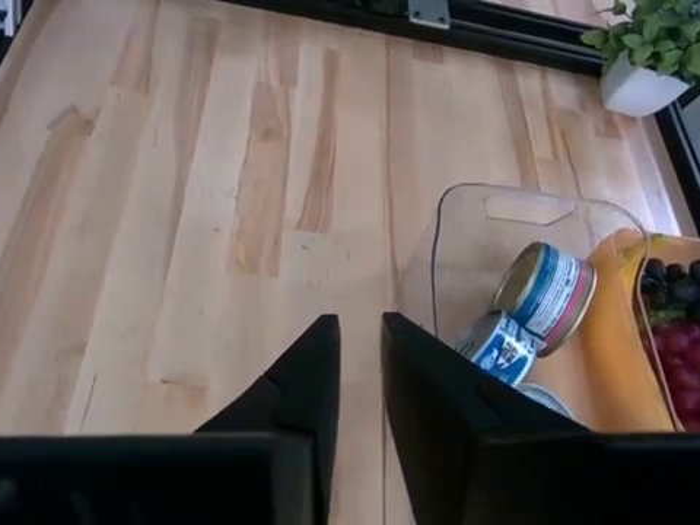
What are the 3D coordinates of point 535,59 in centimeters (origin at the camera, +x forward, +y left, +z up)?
(59.5, -22.9, 25.2)

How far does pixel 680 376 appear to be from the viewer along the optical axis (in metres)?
0.402

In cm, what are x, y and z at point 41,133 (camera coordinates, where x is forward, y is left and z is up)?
(39.5, 26.8, 11.2)

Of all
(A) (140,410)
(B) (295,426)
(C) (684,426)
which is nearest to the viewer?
(B) (295,426)

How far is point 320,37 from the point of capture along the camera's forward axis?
0.531 metres

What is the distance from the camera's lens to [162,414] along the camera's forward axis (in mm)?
324

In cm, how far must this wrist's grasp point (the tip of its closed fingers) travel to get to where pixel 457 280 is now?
33.4

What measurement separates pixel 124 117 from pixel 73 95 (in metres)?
0.052

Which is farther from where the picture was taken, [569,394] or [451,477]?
[569,394]

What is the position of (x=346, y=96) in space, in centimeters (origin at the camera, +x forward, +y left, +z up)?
(50.0, 0.4, 17.5)

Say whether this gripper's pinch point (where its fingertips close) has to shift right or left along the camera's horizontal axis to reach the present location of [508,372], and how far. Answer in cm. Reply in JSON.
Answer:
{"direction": "right", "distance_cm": 9.5}

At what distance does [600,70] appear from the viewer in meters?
0.609

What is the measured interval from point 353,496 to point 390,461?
36mm

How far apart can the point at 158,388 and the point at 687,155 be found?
61.2 centimetres

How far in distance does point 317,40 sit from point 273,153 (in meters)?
0.173

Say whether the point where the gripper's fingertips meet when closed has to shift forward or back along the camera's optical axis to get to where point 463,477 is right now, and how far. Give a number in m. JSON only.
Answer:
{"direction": "back", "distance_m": 0.047}

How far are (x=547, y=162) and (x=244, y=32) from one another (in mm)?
359

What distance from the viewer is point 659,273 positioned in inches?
17.29

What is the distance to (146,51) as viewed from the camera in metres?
0.463

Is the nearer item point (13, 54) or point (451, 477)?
point (451, 477)

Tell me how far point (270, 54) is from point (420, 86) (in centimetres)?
16.9

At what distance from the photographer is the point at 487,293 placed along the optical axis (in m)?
0.434

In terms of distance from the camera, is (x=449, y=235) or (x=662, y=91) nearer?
(x=449, y=235)

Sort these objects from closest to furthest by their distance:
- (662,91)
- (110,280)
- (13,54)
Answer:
1. (110,280)
2. (13,54)
3. (662,91)

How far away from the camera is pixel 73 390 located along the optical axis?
1.037ft

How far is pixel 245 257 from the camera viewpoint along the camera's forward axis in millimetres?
391

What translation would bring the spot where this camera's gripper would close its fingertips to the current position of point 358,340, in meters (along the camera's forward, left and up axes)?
(0.274, -0.001, -0.045)
